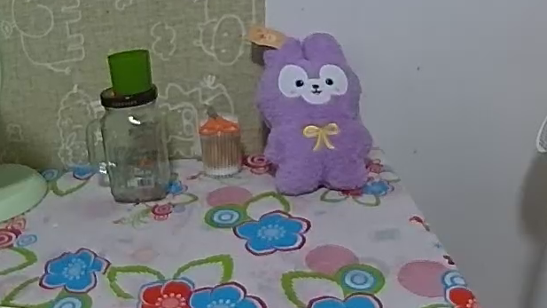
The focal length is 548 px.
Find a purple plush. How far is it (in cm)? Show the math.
Location: (316, 117)
Opposite edges: (265, 125), (361, 107)
Apparent size = sqrt((361 - 265)^2 + (125 - 107)^2) = 98 px
Actual size ≈ 12.7 cm
Distance = focal length * actual size / apparent size = 548 * 12.7 / 98 = 71.0 cm
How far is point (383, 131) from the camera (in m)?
0.83
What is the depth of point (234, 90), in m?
0.79
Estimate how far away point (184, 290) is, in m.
0.51
